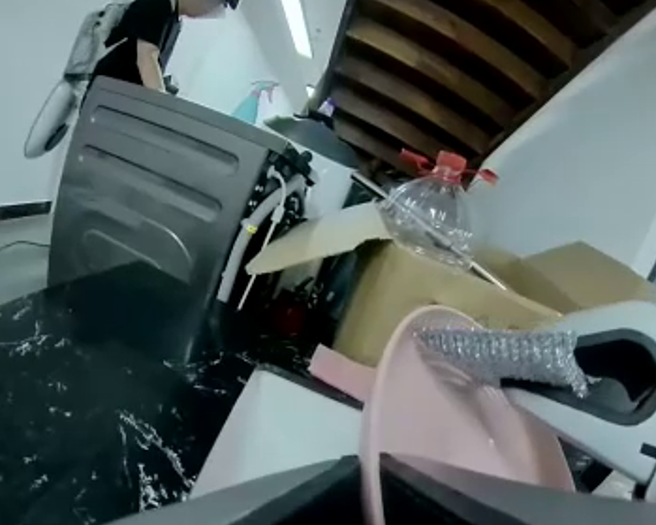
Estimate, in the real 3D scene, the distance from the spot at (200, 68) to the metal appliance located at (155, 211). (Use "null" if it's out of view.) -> Estimated: 251.9 centimetres.
